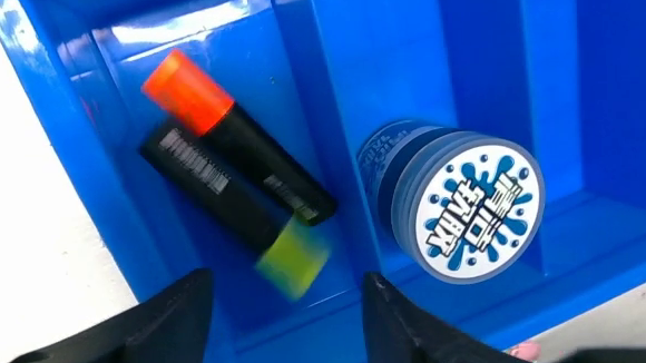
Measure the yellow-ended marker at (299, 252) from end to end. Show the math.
Actual span ≈ 3.3 cm
Edge pixels: (275, 284), (314, 235)
Apparent span = √((314 - 275)² + (284 - 235)²) = 63 px
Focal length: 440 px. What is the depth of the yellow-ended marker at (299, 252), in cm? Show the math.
Distance = focal length · actual span / apparent span = 440 · 3.3 / 63 = 23.0 cm
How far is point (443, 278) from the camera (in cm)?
18.8
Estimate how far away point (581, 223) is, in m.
0.251
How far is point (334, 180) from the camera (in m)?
0.213
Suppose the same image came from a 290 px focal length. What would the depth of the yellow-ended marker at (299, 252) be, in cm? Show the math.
Distance = focal length · actual span / apparent span = 290 · 3.3 / 63 = 15.2 cm
